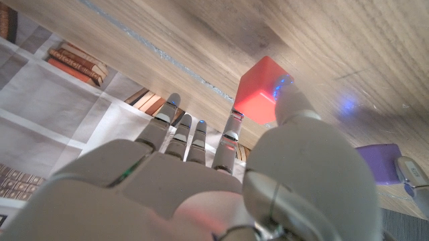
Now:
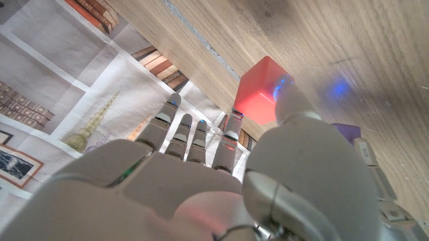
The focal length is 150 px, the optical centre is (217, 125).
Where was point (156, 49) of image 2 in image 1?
[148, 90]
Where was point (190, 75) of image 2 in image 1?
[185, 108]
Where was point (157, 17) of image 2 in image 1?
[146, 63]
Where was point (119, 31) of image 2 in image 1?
[110, 81]
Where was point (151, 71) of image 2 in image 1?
[146, 112]
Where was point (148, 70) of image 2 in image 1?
[143, 112]
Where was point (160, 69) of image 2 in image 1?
[155, 108]
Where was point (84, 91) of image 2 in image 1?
[80, 149]
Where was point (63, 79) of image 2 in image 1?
[57, 142]
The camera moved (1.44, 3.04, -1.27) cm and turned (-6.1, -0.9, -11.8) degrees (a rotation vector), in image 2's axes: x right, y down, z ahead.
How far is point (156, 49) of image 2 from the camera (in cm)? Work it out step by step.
Match in image 1: (148, 90)
Lens distortion: small, but non-square pixels can throw off triangulation
Estimated depth ≈ 49.7 cm
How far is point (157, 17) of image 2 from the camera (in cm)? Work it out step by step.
Match in image 1: (146, 63)
Lens distortion: small, but non-square pixels can throw off triangulation
Estimated depth ≈ 33.7 cm
